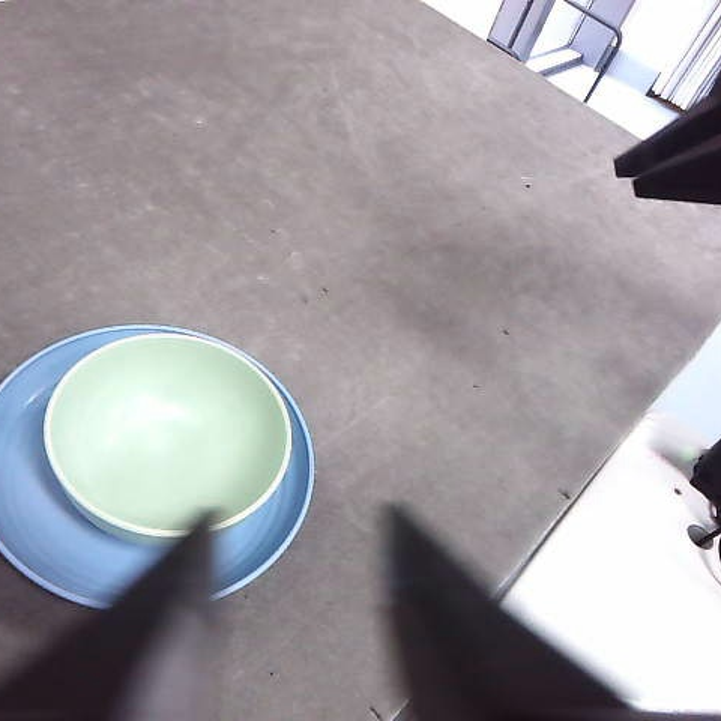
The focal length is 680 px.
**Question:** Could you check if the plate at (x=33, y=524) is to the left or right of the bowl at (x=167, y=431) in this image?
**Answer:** left

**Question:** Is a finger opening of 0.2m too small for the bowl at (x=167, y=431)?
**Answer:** no

